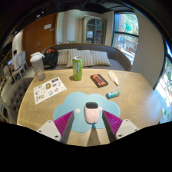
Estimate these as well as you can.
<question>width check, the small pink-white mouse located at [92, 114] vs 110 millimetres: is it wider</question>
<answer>No</answer>
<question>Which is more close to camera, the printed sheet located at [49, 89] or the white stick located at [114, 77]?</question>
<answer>The printed sheet</answer>
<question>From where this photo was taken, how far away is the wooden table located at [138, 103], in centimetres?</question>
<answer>31.6 centimetres</answer>
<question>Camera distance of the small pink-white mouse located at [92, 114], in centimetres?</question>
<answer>24.8 centimetres</answer>
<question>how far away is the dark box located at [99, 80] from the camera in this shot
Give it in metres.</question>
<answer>0.441 metres</answer>
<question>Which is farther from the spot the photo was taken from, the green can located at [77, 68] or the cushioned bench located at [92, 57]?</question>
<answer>The cushioned bench</answer>
